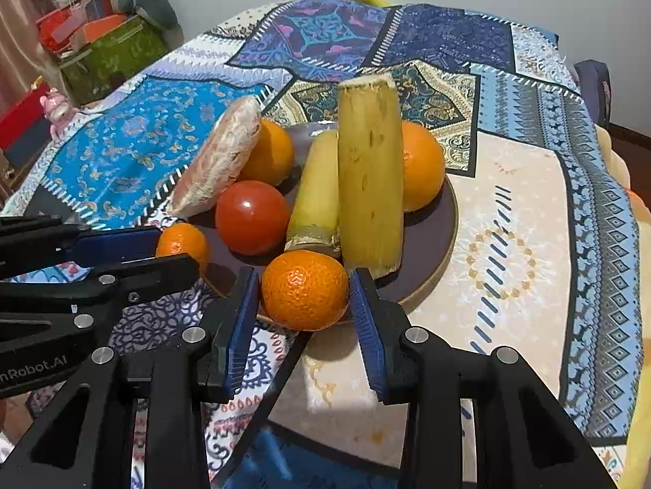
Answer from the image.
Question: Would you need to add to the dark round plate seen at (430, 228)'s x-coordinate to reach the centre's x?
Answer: No

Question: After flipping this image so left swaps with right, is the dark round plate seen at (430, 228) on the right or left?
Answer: Left

